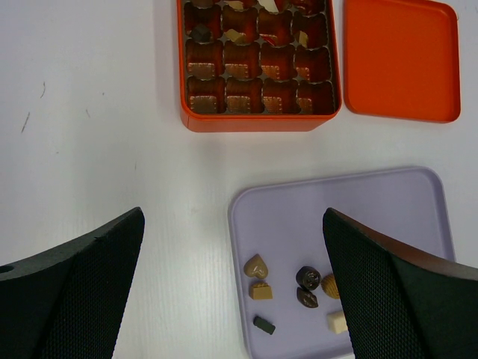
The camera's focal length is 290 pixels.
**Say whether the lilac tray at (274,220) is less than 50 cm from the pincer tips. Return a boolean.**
true

